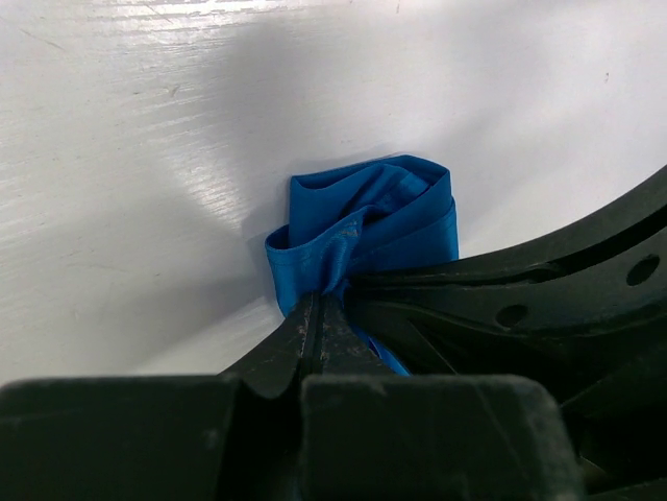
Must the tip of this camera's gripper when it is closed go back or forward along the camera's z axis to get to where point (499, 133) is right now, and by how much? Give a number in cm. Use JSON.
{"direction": "forward", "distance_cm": 5.1}

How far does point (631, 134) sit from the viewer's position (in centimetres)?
27.9

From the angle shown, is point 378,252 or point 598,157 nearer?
point 378,252

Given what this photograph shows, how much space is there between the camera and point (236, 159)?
13.3 cm

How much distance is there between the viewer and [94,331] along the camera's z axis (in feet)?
0.418

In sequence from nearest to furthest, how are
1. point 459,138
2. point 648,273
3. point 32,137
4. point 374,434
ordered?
point 374,434, point 648,273, point 32,137, point 459,138

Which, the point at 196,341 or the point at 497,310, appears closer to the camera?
the point at 497,310

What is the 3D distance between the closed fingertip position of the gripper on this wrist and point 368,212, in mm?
38

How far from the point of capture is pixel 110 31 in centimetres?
10.3

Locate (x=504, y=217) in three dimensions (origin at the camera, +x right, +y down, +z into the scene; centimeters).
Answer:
(9.5, -2.2, 23.0)

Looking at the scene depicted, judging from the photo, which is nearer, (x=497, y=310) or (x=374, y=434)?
(x=374, y=434)

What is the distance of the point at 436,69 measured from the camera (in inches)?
6.49

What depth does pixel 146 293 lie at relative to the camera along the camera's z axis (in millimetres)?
132

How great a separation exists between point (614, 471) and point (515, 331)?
1.53 inches

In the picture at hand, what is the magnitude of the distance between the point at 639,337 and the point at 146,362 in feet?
0.466

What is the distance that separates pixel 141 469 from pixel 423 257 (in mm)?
150

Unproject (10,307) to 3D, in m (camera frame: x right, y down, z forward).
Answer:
(-0.091, 0.014, 0.112)

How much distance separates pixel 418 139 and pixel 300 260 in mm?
76

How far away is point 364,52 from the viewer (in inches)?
5.69

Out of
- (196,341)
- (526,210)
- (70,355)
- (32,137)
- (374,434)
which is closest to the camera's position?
(374,434)

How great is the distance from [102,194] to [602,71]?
26.5 cm

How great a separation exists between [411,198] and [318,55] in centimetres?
6.2

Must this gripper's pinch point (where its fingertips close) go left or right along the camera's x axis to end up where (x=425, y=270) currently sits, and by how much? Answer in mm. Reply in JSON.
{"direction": "right", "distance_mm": 38}

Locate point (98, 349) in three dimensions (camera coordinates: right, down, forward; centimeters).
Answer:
(-7.7, 3.0, 13.0)

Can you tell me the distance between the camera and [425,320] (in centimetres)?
13.2

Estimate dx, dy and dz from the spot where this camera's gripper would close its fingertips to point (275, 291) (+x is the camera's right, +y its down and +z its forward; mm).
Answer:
(-18, -2, 11)

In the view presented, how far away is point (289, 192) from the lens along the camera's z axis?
14.8cm
